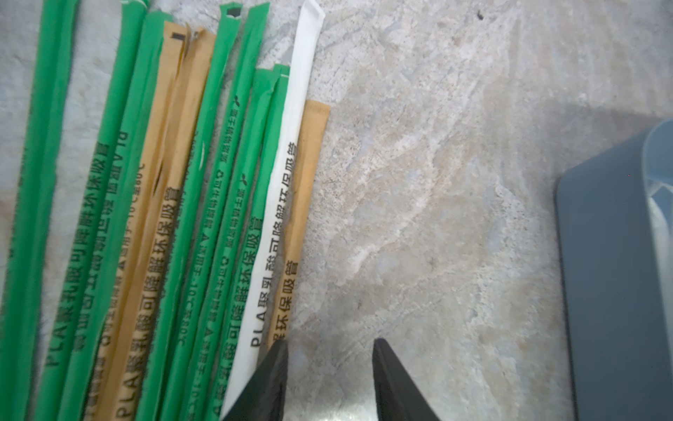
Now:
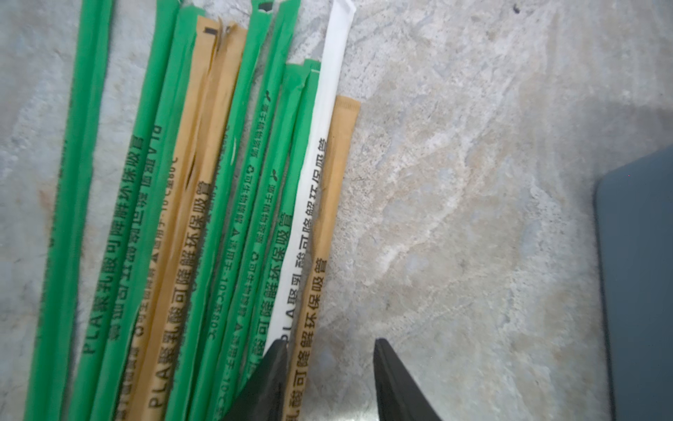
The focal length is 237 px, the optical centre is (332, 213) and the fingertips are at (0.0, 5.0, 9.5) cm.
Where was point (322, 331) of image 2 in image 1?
[295, 333]
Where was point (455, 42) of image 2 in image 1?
[422, 47]
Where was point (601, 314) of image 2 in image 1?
[562, 305]
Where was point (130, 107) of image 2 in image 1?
[96, 113]
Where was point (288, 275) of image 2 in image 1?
[259, 279]
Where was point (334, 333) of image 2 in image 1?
[307, 334]
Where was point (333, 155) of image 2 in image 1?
[304, 158]
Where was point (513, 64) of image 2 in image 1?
[478, 68]
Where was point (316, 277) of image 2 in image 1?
[287, 279]
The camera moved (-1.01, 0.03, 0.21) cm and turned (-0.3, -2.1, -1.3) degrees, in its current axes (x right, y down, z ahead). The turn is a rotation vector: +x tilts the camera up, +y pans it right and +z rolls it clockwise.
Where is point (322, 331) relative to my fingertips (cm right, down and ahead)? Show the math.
Match in image 1: (295, 333)
Lens distortion: small
Corrected for the turn = (295, 333) rotated by (0.3, 2.1, 1.3) degrees = (301, 330)
Parallax in x = 301 - 322 = -21 px
Pixels from centre = 301 - 332 = -31 px
Depth = (focal length * move right - pixels from centre * move ahead) / parallax = (237 * (-1.01) - (-31) * 0.21) / (-21) = (-239.37 - (-6.51)) / (-21) = -232.86 / (-21) = 11.1 cm
Right of the camera: about -0.5 cm
Down from the camera: about 5.2 cm
From the fingertips = (right, down, depth) - fingertips = (-0.5, 5.2, 11.1) - (0.0, 5.0, 9.5) = (-0.5, 0.2, 1.6) cm
Would the fingertips close on that exact spot? maybe
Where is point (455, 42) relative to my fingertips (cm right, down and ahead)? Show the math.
Match in image 1: (422, 47)
Lens distortion: small
Corrected for the turn = (422, 47) rotated by (0.3, 2.1, 1.3) degrees = (436, 45)
Parallax in x = 436 - 455 = -19 px
Pixels from centre = 436 - 332 = 104 px
Depth = (focal length * move right - pixels from centre * move ahead) / parallax = (237 * (-1.01) - 104 * 0.21) / (-19) = (-239.37 - 21.84) / (-19) = -261.21 / (-19) = 13.7 cm
Right of the camera: about 7.2 cm
Down from the camera: about -9.3 cm
From the fingertips = (right, down, depth) - fingertips = (7.2, -9.3, 13.7) - (0.0, 5.0, 9.5) = (7.2, -14.3, 4.2) cm
Would the fingertips close on that exact spot? no
